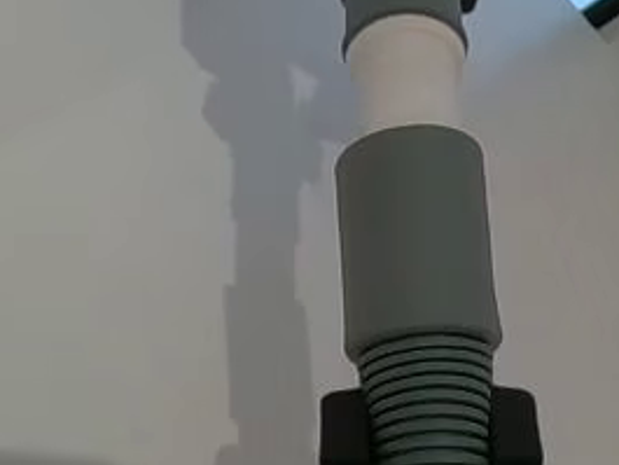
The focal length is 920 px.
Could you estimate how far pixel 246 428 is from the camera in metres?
0.275

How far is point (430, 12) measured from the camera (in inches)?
7.95

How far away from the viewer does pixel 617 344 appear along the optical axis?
0.578 meters

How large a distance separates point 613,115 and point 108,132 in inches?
23.91

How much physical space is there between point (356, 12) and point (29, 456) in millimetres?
127

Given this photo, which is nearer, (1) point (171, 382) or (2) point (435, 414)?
(2) point (435, 414)

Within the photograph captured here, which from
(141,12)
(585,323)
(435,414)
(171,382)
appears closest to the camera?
(435,414)

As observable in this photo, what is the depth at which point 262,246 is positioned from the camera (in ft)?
1.055

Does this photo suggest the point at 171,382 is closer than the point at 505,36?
Yes

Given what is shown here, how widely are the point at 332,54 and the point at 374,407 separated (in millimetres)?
284

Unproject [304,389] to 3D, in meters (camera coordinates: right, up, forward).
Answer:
(-0.001, -0.052, 0.303)

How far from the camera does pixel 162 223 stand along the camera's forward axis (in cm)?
28.9

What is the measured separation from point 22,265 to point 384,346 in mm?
115

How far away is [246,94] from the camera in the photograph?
0.357m

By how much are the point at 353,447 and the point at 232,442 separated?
4.61 inches

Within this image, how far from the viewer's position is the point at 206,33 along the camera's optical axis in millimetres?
354

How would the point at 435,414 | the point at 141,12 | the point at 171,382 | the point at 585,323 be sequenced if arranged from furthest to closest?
1. the point at 585,323
2. the point at 141,12
3. the point at 171,382
4. the point at 435,414

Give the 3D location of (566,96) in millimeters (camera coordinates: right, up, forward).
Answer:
(204, 107, 722)

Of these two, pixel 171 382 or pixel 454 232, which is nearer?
pixel 454 232

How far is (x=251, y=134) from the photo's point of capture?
348mm

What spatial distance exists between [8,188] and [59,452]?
7.2cm

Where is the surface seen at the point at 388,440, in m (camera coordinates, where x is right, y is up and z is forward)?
(0.014, -0.037, 0.161)

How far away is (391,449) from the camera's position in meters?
0.160
